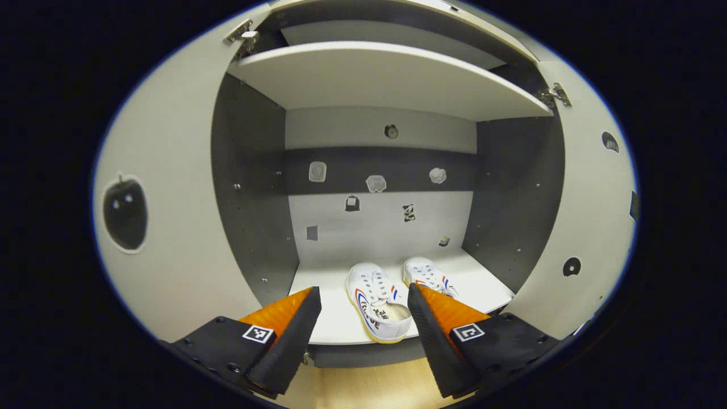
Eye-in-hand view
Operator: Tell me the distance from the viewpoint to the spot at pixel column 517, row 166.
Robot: 11.3 inches
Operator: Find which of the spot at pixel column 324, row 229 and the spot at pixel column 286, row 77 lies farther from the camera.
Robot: the spot at pixel column 324, row 229
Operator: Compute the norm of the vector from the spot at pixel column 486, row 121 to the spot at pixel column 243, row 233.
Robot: 23.5 inches
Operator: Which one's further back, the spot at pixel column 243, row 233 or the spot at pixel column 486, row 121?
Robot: the spot at pixel column 486, row 121
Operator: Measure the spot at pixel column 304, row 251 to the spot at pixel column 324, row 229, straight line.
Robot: 3.6 inches
